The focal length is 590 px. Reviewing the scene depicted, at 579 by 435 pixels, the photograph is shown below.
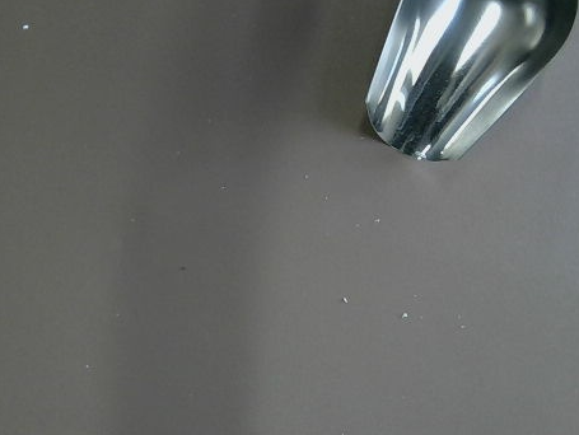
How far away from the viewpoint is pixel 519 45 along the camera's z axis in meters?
0.34

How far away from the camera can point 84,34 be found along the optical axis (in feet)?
1.25

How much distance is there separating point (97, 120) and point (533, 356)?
0.32 m

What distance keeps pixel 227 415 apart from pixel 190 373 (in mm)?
36

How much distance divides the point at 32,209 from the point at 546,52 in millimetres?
332

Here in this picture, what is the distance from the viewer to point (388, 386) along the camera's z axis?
0.38 m

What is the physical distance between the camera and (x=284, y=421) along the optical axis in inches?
15.25

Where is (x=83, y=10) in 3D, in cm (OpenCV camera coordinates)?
(-13.2, -13.3, 37.9)

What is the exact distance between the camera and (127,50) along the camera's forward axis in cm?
37.9

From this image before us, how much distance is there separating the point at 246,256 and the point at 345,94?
0.400 ft

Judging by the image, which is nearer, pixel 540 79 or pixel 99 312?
pixel 540 79

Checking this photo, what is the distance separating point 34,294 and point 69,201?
0.06 m

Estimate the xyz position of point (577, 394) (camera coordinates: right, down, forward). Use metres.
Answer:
(0.185, 0.115, 0.375)

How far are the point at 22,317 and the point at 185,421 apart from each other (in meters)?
0.12

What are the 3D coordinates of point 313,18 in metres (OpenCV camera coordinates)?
(0.015, -0.127, 0.371)

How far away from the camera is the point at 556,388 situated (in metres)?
0.38

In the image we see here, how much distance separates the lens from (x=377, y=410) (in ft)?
1.26

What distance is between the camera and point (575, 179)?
1.203 feet

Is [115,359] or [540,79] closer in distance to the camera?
[540,79]

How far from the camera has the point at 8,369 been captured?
1.298 ft
